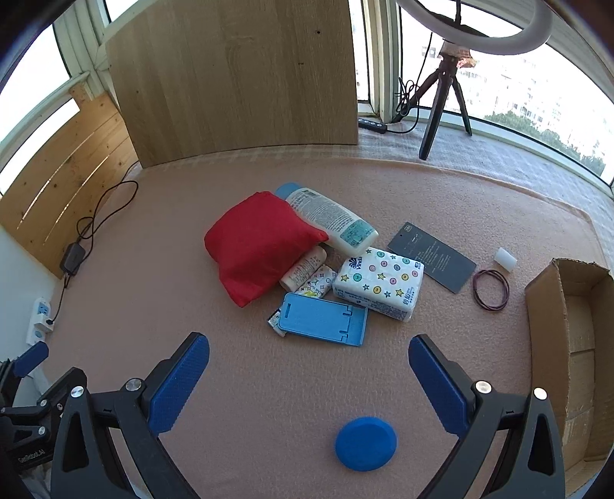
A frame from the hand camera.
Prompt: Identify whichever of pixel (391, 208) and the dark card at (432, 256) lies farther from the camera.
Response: pixel (391, 208)

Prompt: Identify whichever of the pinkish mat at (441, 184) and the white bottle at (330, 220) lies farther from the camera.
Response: the pinkish mat

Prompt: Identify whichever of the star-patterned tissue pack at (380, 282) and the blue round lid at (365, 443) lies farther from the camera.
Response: the star-patterned tissue pack

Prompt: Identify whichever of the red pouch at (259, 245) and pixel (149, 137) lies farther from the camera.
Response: pixel (149, 137)

